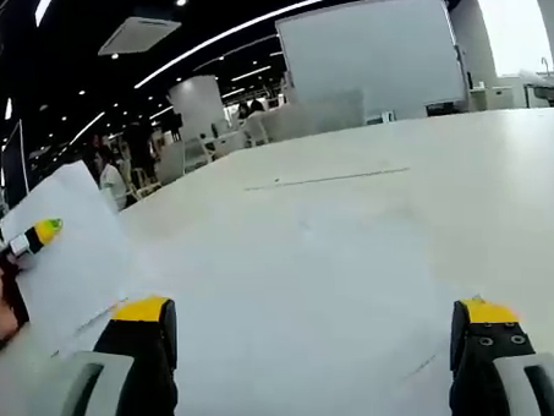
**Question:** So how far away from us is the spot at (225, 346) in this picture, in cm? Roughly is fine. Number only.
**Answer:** 15

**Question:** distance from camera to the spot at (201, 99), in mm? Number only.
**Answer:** 4864

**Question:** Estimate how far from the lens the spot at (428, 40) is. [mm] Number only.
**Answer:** 924

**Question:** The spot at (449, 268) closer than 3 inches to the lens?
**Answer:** no

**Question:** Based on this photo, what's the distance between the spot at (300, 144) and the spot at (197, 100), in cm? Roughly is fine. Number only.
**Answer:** 480

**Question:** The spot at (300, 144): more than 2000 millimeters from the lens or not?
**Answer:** no

